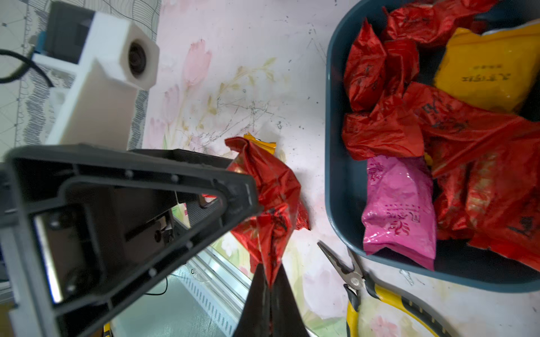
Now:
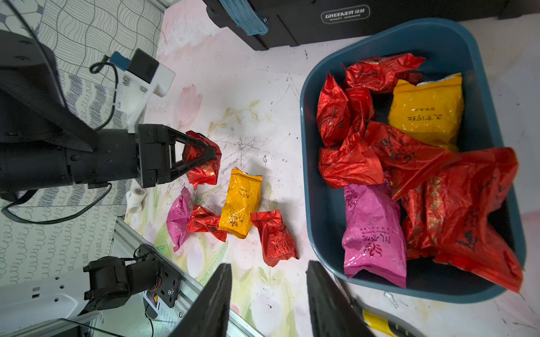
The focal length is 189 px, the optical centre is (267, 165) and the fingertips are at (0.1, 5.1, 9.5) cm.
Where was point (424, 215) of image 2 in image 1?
[465, 195]
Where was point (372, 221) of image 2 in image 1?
[400, 197]
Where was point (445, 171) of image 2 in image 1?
[505, 144]
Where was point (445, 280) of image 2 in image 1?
[477, 265]
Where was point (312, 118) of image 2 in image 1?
[338, 78]
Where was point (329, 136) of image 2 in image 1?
[359, 100]
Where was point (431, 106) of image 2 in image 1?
[498, 62]
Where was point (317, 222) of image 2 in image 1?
[335, 194]
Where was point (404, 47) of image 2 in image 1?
out of view
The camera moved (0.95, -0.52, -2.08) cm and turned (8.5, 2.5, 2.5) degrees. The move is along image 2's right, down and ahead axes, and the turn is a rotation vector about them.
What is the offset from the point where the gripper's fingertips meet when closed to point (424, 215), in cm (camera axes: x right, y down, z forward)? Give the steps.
Match in image 1: (465, 195)
Lens distortion: small
With the camera's turn undone = (465, 195) rotated by (-8.5, -2.5, -2.5) degrees = (456, 214)
Disparity in x = 456 - 424 = 32 px
Pixels from centre = 456 - 267 = 189 px
Depth = (focal length · move right - pixels from centre · move ahead) / disparity = (189 · 0.95 - 189 · (-2.08)) / 32 = (179.55 - (-393.12)) / 32 = 572.67 / 32 = 17.9 cm
Right of the camera ≈ 15.0 cm
Down from the camera ≈ 4.5 cm
From the fingertips = (right, down, depth) - fingertips = (15.0, 4.5, 17.9) - (0.1, 5.1, 9.5) = (14.9, -0.6, 8.4) cm
Is that point where the fingertips would close? no
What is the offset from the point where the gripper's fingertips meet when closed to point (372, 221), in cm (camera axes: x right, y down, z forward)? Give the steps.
Match in image 1: (400, 197)
Lens distortion: small
With the camera's turn undone = (400, 197) rotated by (-8.5, -2.5, -2.5) degrees = (394, 220)
Disparity in x = 394 - 372 = 22 px
Pixels from centre = 394 - 267 = 127 px
Depth = (focal length · move right - pixels from centre · move ahead) / disparity = (189 · 0.95 - 127 · (-2.08)) / 22 = (179.55 - (-264.16)) / 22 = 443.71 / 22 = 20.2 cm
Right of the camera ≈ 11.3 cm
Down from the camera ≈ 5.6 cm
From the fingertips = (right, down, depth) - fingertips = (11.3, 5.6, 20.2) - (0.1, 5.1, 9.5) = (11.2, 0.5, 10.7) cm
Is that point where the fingertips would close? no
